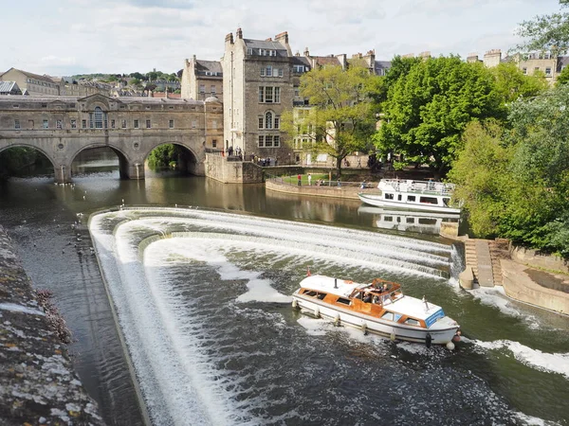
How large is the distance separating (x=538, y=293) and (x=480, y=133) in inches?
564

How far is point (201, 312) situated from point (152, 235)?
1251 cm

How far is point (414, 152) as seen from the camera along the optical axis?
51094 mm

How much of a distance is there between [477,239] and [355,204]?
61.7 feet

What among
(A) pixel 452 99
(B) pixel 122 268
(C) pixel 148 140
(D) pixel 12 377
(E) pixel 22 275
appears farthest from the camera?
(C) pixel 148 140

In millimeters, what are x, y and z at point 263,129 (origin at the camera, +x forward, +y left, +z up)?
(67812, 2811, 11055)

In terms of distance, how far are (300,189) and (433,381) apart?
125 ft

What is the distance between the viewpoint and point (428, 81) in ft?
160

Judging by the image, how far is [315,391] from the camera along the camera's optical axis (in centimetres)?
1705

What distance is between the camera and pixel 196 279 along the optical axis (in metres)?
26.6

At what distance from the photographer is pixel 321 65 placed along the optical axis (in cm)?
7600

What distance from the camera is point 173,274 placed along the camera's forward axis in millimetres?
27297

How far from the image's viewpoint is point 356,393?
56.0 ft

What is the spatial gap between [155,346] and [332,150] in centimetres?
4114

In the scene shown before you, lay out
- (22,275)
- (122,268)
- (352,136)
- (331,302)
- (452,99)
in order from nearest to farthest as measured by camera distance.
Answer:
(22,275), (331,302), (122,268), (452,99), (352,136)

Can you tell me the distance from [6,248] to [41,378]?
405 inches

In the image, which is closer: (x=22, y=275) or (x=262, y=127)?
(x=22, y=275)

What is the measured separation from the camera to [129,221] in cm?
3856

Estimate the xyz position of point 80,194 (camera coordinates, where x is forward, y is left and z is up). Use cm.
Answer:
(5362, 2129, 193)

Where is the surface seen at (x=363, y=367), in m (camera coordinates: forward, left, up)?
(18.69, -2.87, -5.63)

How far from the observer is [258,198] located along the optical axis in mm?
52750

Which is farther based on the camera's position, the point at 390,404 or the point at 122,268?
the point at 122,268

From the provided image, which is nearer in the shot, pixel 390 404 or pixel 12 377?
pixel 12 377
